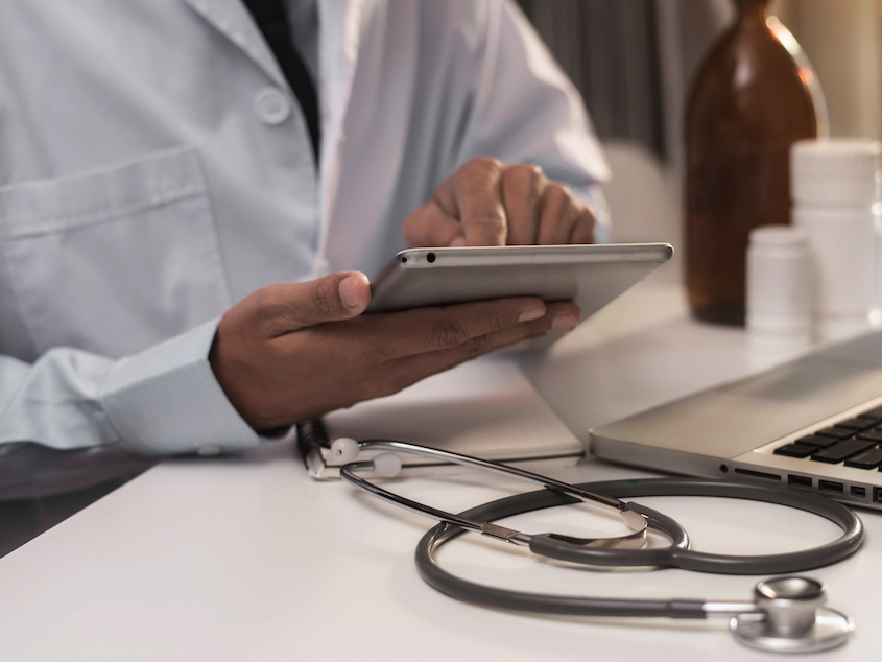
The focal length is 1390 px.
1. Is it the case that the lab coat cuff at x=174, y=400 lies farther from the camera than the white pill bottle at x=838, y=227? True or false?
false
2. Next: the amber glass bottle at x=741, y=149 or the tablet computer, which is closer to the camera? Answer in a sentence.
It looks like the tablet computer is nearer.
3. How far from the camera would you say the stethoscope tubing is, in cm? Answer in a sentence.
It's 53.8 cm away.
4. Along the viewing direction, how far away is point x=187, y=207, in cm? Answer in a sentence.
It's about 89.2 cm away.
